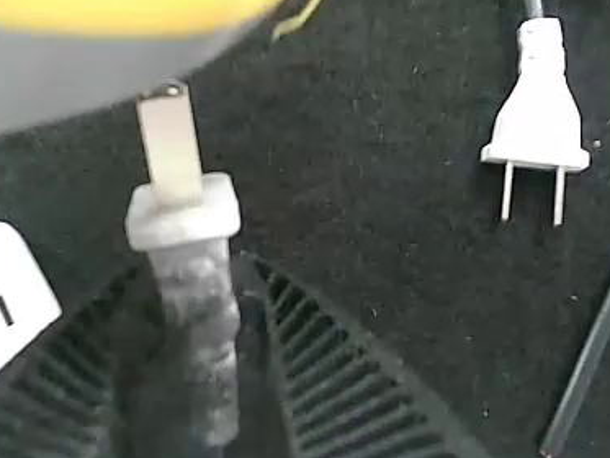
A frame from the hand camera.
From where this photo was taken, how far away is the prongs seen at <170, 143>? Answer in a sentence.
From the lens, the prongs seen at <170, 143> is about 0.110m away.
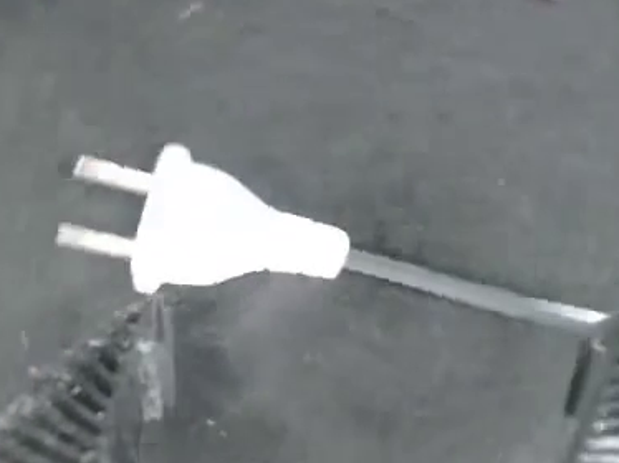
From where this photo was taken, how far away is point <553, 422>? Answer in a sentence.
From the lens, point <553, 422> is about 0.190m away.
